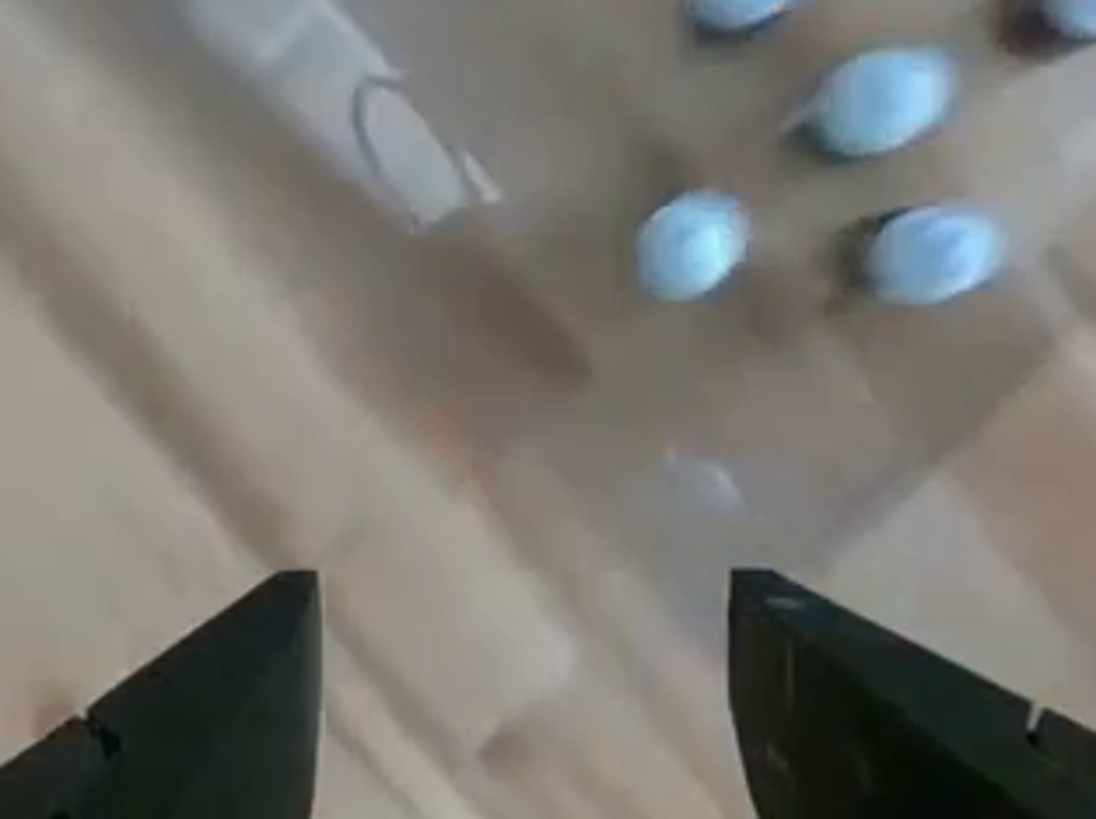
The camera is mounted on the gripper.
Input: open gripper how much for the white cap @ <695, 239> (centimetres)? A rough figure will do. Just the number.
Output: 2
